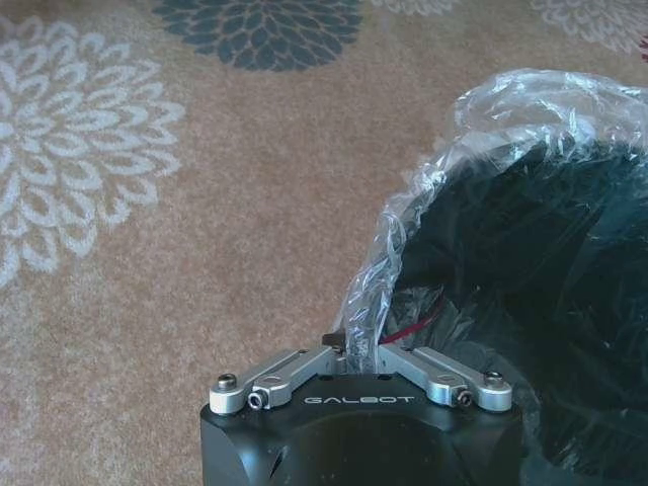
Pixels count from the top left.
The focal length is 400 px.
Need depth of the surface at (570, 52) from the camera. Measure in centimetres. 82.0 centimetres
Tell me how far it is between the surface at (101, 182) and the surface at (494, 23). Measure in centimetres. 80.5 centimetres
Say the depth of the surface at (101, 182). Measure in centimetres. 49.9 centimetres
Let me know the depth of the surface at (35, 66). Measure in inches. 22.2 inches
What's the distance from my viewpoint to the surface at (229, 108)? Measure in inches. 23.2 inches
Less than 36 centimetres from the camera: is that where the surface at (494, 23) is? nope
